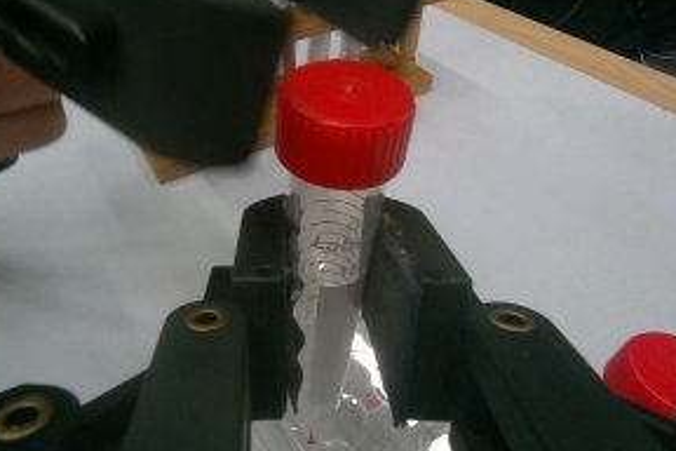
<question>What's the distance to the red cap at <346, 102> from the camera position? [cm] Reply in plain English.</question>
<answer>Close to 6 cm.</answer>
